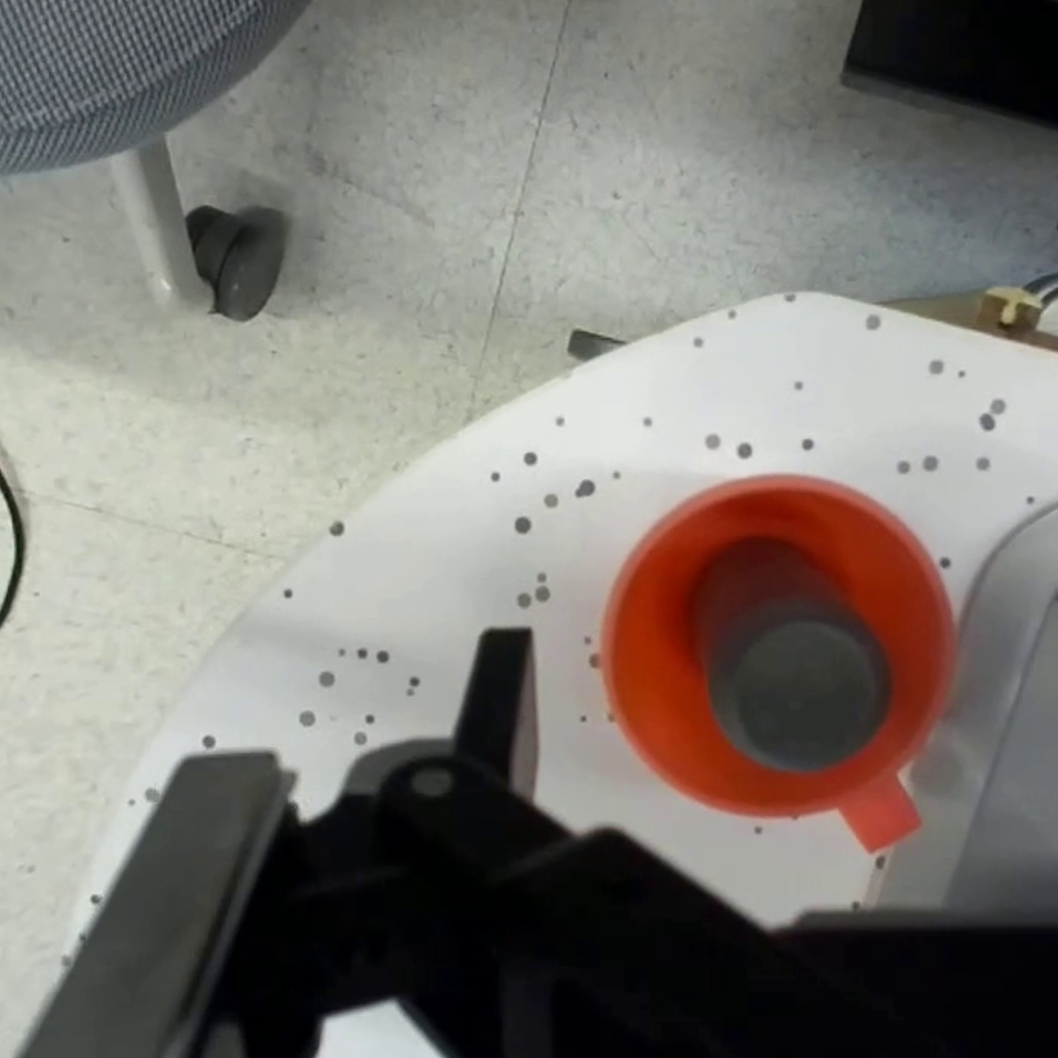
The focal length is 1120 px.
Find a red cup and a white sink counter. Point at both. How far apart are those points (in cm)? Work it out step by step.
Red cup: at (636, 662), depth ≈ 18.0 cm
White sink counter: at (452, 553), depth ≈ 22.1 cm
Offset in the image plane ≈ 4.0 cm
Depth offset = 22.1 - 18.0 = 4.1 cm
Total distance = √(offset in the image plane² + depth offset²) = √(4.0² + 4.1²) = 5.7 cm
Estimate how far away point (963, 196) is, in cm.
74.0
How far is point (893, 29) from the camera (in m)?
0.707
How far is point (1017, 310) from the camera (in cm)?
22.4
